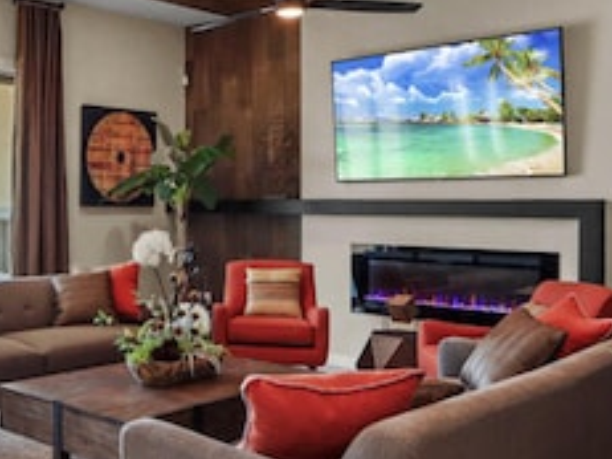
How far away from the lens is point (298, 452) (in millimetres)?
2299

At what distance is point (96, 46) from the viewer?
6.99 metres

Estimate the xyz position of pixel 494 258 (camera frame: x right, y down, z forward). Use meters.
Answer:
(1.18, 0.18, 6.02)

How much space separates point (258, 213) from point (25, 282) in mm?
2502

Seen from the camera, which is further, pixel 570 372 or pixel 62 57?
pixel 62 57

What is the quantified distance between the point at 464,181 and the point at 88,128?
302 cm

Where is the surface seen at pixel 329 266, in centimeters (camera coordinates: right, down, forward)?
(14, 28, 669)

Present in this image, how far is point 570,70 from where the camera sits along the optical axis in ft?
18.7

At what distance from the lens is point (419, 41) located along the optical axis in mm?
6238

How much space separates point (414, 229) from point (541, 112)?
1.15 metres

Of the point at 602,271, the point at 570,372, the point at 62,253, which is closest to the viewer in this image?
the point at 570,372

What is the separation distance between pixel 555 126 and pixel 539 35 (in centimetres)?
57

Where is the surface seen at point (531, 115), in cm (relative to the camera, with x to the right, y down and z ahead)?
(135, -73, 577)

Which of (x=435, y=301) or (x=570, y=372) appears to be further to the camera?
(x=435, y=301)

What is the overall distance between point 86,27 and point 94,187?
136cm

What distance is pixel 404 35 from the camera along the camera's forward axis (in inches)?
249

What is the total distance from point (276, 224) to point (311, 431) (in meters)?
5.07

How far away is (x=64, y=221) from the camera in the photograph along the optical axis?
6629 millimetres

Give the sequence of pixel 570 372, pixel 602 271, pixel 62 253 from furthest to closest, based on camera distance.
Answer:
pixel 62 253, pixel 602 271, pixel 570 372

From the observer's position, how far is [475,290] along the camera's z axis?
612cm

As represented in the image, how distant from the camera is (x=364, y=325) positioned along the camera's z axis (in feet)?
21.4

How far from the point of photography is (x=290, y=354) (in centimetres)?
555
